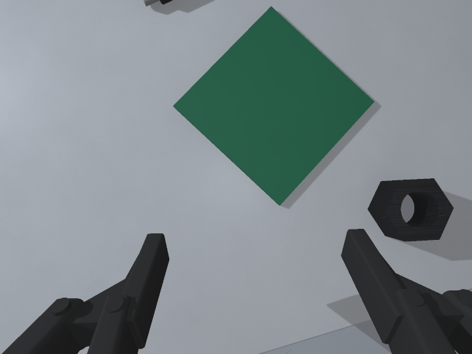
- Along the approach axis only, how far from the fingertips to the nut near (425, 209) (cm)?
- 4.0 centimetres
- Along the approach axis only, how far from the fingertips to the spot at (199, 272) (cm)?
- 2.4 centimetres
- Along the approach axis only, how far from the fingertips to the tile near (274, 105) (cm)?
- 7.5 centimetres
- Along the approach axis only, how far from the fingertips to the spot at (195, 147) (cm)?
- 6.3 centimetres
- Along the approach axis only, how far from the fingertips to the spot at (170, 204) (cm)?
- 4.4 centimetres
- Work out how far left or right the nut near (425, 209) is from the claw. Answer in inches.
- 3.9 inches to the right
